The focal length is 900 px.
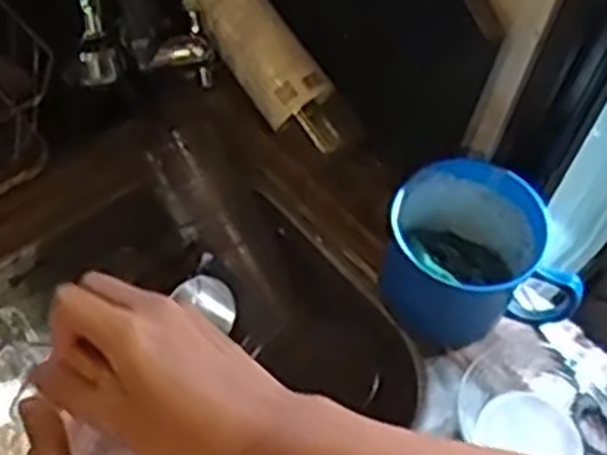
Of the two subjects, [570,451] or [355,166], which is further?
[355,166]

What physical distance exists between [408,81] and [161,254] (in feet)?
0.83

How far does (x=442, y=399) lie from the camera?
0.69 metres

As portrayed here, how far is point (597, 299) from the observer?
1583mm

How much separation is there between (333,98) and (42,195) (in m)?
0.26

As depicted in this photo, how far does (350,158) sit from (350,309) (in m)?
0.13

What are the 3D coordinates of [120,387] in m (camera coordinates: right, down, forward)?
(-0.095, 0.083, 0.463)

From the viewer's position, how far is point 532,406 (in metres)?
0.67

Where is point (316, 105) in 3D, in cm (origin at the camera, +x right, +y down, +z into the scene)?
(1.1, -10.5, 77.9)

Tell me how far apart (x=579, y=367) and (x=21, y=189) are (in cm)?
47.3

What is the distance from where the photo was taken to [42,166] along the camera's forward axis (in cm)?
74.6

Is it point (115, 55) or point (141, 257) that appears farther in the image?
point (141, 257)

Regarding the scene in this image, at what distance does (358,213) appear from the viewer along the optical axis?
0.77 m

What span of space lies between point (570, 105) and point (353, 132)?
19.0cm

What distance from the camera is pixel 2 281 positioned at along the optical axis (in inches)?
28.78

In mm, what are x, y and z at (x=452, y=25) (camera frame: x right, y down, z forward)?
(112, -152, 683)

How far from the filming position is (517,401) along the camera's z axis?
67.2 centimetres

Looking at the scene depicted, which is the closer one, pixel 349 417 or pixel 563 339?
pixel 349 417

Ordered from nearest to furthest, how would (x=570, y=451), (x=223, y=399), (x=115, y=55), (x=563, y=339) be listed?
1. (x=223, y=399)
2. (x=115, y=55)
3. (x=570, y=451)
4. (x=563, y=339)

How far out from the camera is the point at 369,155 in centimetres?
78.1

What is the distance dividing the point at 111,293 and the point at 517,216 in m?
0.35

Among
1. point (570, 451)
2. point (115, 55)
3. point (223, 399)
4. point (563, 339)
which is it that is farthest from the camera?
point (563, 339)

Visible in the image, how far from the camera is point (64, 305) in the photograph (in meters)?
0.47
